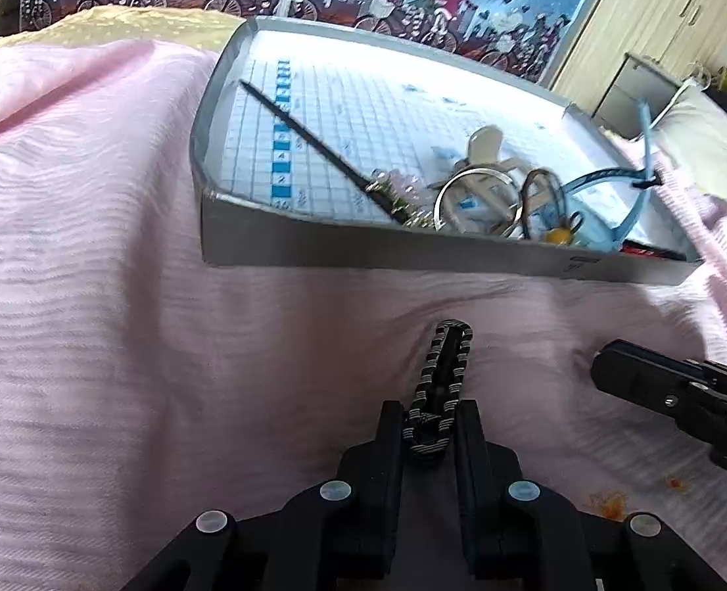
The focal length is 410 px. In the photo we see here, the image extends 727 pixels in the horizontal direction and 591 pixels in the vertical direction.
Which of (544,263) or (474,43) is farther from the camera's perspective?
(474,43)

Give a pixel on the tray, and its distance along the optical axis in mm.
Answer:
(398, 253), 164 mm

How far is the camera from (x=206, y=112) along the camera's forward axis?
0.170 m

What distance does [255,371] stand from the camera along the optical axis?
0.127 meters

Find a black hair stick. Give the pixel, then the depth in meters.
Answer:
(317, 142), 0.217 meters

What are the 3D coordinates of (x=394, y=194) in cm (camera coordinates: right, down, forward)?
(1.4, -4.9, 19.0)

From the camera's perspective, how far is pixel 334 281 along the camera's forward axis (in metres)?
0.161

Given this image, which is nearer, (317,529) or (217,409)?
(317,529)

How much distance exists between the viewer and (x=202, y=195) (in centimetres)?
13.0

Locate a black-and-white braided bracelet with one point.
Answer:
(444,380)

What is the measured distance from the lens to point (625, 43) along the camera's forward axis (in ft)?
2.972

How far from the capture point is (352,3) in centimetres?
75.7

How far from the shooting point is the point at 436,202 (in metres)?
0.188

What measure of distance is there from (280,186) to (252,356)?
0.312 ft

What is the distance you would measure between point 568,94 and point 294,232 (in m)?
1.317

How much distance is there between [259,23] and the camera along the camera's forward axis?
26.8 cm

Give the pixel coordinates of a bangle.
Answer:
[474,194]

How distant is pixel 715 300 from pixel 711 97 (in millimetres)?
944

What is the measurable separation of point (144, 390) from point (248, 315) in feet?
0.160

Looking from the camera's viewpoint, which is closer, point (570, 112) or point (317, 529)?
point (317, 529)

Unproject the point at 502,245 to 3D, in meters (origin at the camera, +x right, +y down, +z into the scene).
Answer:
(0.061, -0.023, 0.170)
